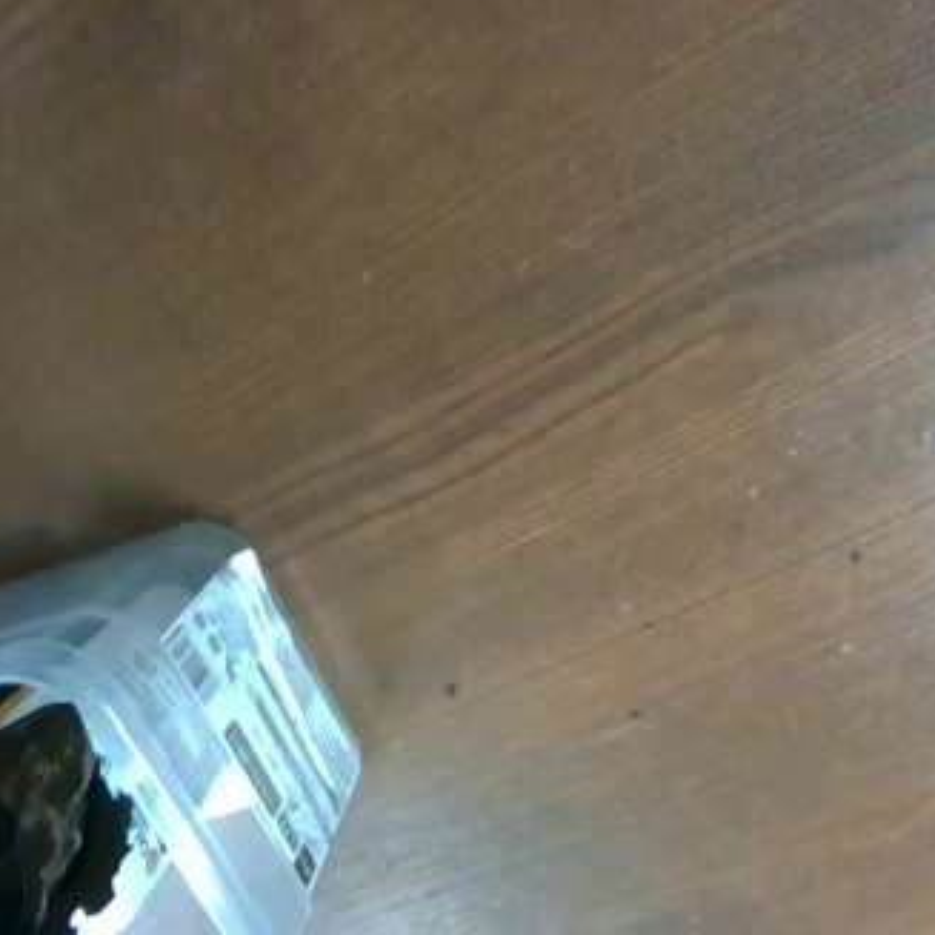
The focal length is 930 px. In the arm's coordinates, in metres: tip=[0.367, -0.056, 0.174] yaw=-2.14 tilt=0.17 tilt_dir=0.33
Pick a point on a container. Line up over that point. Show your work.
Container: at (141, 633)
Where the gripper would land: (628, 338)
Error right in the picture ≈ -0.119 m
Error up in the picture ≈ -0.066 m
Picture right, in the arm's axes = (cos(yaw), sin(yaw)) = (cos(-2.14), sin(-2.14)) = (-0.539, -0.842)
Picture up, in the arm's axes = (-sin(yaw), cos(yaw)) = (0.842, -0.539)
Move = error right * picture right + error up * picture up = -0.119 * (-0.539, -0.842) + (-0.066) * (0.842, -0.539) = (0.009, 0.136) m
Target = tip + move = (0.367, -0.056) + (0.009, 0.136) = (0.376, 0.080) m
Distance to move = sqrt(0.009^2 + 0.136^2) = 0.136 m
Lined up before moving (within 0.02 m)? 0.136 >= 0.02, so no
